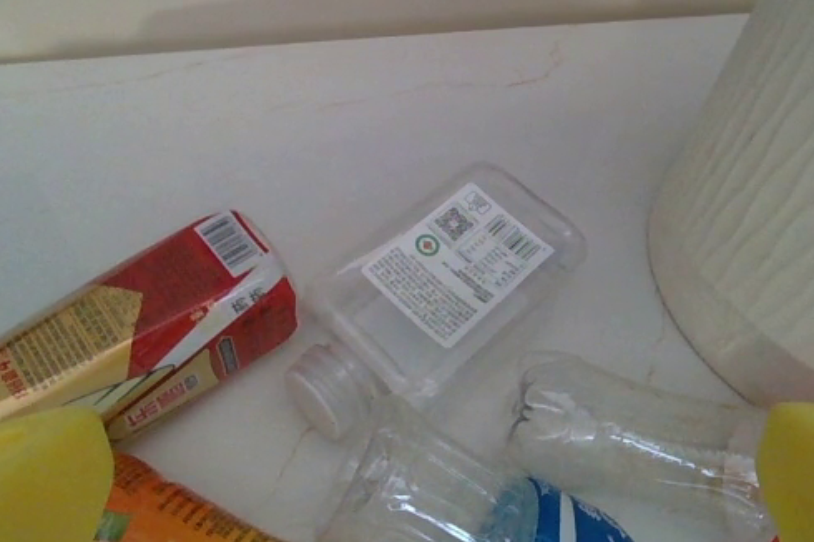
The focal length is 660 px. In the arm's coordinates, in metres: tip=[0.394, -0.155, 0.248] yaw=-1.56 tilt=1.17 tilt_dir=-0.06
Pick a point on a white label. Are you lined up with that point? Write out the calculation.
White label: at (449, 270)
Where the gripper would land if lowered straight down: below the picture
Gap right in the picture ≈ 0.036 m
Gap up in the picture ≈ 0.153 m
Picture right, in the arm's axes = (cos(yaw), sin(yaw)) = (cos(-1.56), sin(-1.56)) = (0.011, -1.000)
Picture up, in the arm's axes = (-sin(yaw), cos(yaw)) = (1.000, 0.011)
Move = gap right × picture right + gap up × picture up = 0.036 × (0.011, -1.000) + 0.153 × (1.000, 0.011) = (0.153, -0.034) m
Target = tip + move = (0.394, -0.155) + (0.153, -0.034) = (0.547, -0.189) m
Length of the move = √(0.153² + (-0.034)²) = 0.157 m
Lined up (within 0.02 m)? 0.157 ≥ 0.02, so no
